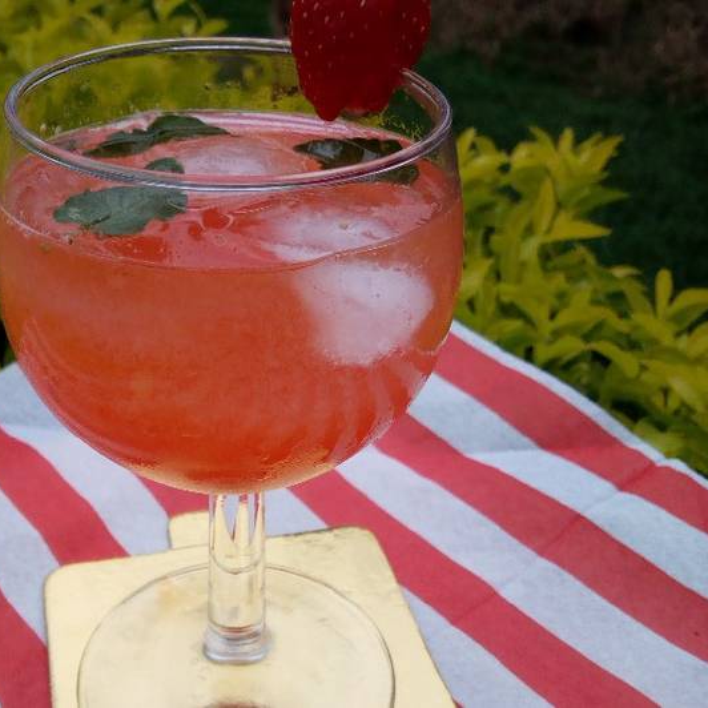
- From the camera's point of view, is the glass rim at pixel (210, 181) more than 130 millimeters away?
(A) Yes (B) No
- (A)
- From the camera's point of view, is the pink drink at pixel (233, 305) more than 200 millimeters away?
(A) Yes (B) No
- (A)
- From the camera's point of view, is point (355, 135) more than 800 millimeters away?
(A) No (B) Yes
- (A)
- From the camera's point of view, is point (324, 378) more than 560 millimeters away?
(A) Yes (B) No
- (B)
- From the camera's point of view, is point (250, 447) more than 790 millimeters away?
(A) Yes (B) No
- (B)
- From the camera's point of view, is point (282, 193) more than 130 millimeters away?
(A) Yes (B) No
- (A)
